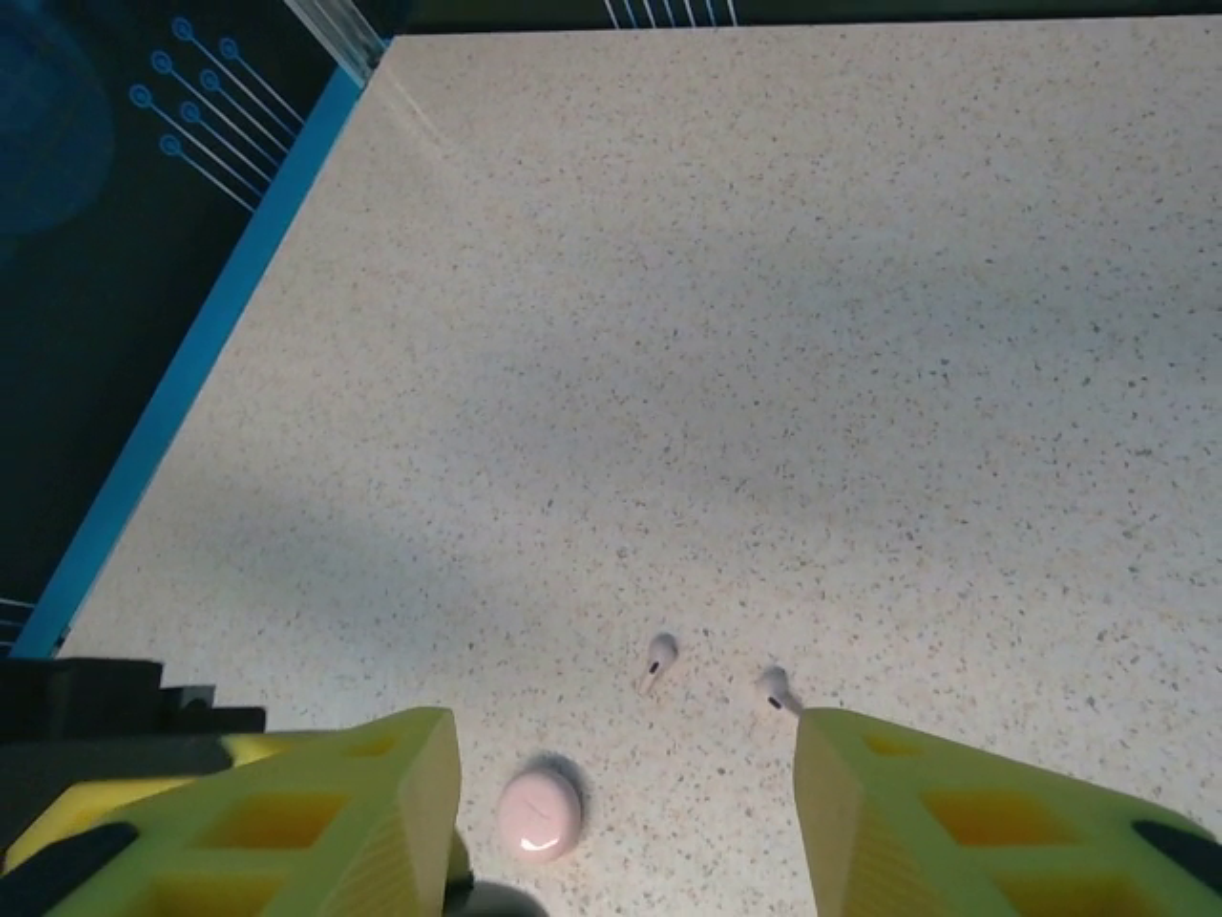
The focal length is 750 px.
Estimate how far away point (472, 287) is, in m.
0.592
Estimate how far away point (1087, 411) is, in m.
0.392
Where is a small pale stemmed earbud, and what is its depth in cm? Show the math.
Position in the image: (663, 650)
Opposite edges: (642, 694), (670, 637)
Span in pixels = sqrt((670 - 642)^2 + (694 - 637)^2) = 64 px
Actual span ≈ 3.5 cm
Distance = focal length * actual span / span in pixels = 750 * 3.5 / 64 = 41.0 cm
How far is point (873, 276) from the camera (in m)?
0.466
